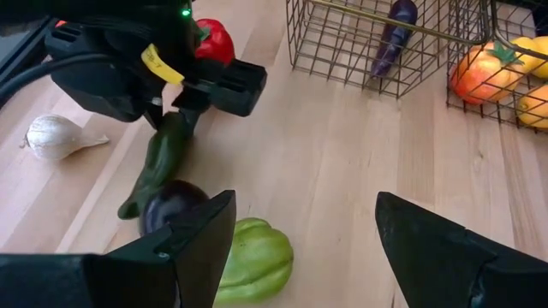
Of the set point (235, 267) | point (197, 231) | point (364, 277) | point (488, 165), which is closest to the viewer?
point (197, 231)

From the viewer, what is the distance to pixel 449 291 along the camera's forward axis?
0.064m

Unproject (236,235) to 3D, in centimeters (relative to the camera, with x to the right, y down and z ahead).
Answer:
(-3.4, 6.7, 23.7)

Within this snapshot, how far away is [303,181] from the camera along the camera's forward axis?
31.6 centimetres

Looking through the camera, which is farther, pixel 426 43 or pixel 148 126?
pixel 426 43

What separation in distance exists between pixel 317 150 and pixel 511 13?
46.6 cm

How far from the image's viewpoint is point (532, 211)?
32.9cm

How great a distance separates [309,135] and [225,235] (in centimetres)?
25.8

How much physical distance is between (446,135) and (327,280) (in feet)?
0.811

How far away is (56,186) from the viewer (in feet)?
0.941

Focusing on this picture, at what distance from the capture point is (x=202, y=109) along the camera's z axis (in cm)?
23.7

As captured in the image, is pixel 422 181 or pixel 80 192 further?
pixel 422 181

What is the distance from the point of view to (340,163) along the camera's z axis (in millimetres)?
331

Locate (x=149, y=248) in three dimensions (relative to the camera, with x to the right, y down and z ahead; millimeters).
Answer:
(-29, 21, 63)

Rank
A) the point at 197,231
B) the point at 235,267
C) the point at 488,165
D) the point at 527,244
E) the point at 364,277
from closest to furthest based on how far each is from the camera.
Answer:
the point at 197,231, the point at 235,267, the point at 364,277, the point at 527,244, the point at 488,165

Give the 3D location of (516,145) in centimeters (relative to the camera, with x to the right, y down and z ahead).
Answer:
(32.3, -1.5, 36.9)

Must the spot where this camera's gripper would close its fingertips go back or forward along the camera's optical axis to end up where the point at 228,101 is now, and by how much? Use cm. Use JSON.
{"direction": "forward", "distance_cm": 10.5}

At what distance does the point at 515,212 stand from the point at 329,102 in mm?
259

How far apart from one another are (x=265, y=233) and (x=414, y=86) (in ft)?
0.912

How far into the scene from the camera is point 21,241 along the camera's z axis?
26.3 centimetres

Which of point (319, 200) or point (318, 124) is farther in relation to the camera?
point (318, 124)

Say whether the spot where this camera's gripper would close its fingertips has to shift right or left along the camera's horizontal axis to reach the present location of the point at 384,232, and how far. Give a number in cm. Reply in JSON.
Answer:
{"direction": "right", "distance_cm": 2.7}

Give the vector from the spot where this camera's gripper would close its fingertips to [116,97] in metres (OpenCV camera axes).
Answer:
(-0.108, -0.056, 0.060)

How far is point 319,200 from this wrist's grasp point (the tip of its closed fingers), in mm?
205

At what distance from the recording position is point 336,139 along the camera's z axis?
0.344 metres

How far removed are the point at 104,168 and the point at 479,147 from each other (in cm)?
46.0

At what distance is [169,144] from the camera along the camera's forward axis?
0.280m
